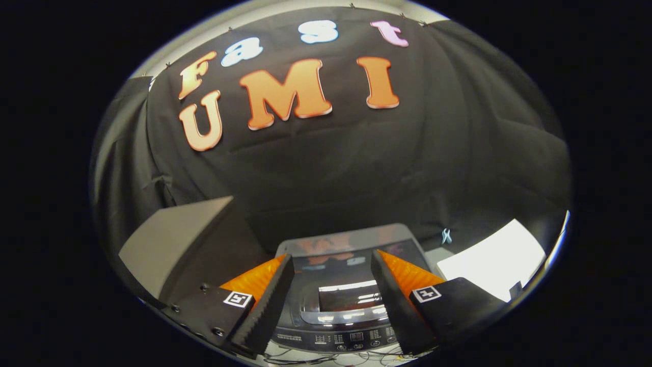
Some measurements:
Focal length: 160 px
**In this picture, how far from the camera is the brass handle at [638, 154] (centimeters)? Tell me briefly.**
No brass handle in view, so I can't say.

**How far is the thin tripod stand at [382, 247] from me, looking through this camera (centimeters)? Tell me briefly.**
I don't see the thin tripod stand anywhere in the frame.

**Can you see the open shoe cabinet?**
nope

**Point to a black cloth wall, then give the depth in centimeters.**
[330, 163], 74.9 cm

